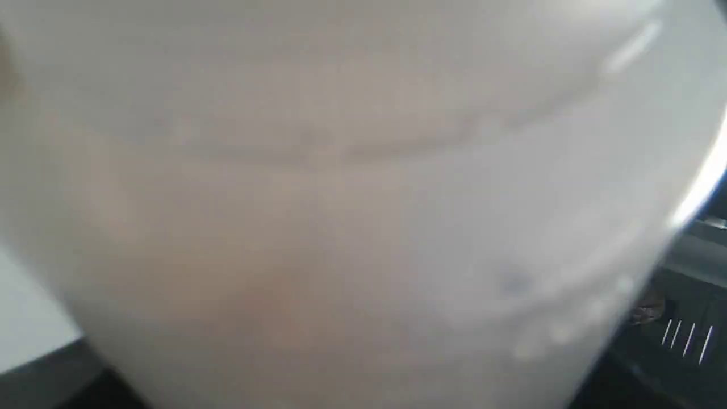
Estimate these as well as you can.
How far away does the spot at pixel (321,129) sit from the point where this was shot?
Close to 24.1 cm.
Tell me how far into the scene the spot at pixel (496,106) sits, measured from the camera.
Its depth is about 25.9 cm.
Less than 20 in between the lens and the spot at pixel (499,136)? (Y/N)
Y
